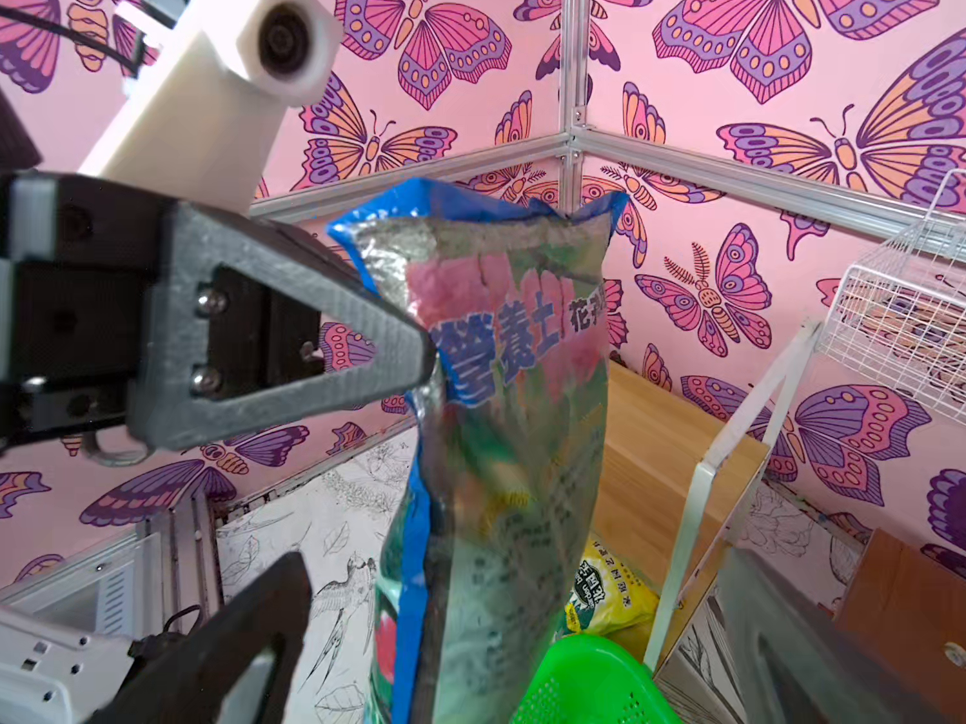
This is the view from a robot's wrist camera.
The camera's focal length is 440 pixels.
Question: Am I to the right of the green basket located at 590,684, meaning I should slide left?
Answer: no

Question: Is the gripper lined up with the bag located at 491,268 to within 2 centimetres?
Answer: no

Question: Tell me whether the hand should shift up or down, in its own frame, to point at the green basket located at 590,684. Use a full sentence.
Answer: In the end effector's frame, the vertical direction toward the green basket located at 590,684 is down.

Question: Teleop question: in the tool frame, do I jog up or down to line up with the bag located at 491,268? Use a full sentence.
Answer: In the gripper's own frame, the vertical direction toward the bag located at 491,268 is up.

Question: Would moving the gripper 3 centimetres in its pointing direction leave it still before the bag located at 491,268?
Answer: yes

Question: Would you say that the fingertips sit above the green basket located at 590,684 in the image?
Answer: Yes.

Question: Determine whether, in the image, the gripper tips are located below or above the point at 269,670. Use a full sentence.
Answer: The gripper tips appear above the point at 269,670 in the image.

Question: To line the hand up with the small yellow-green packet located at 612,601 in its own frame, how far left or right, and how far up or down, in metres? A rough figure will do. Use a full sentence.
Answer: To center the small yellow-green packet located at 612,601 on the tool axis, the gripper moves 0.10 metres right and 0.37 metres down.

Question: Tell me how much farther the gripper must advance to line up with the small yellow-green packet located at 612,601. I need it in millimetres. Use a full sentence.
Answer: Measured along the approach axis, the fingertips are short of the small yellow-green packet located at 612,601 by 236 millimetres.

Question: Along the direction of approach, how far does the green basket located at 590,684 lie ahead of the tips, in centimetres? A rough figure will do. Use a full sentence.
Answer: The axial distance from the jaws to the green basket located at 590,684 is 17 centimetres.

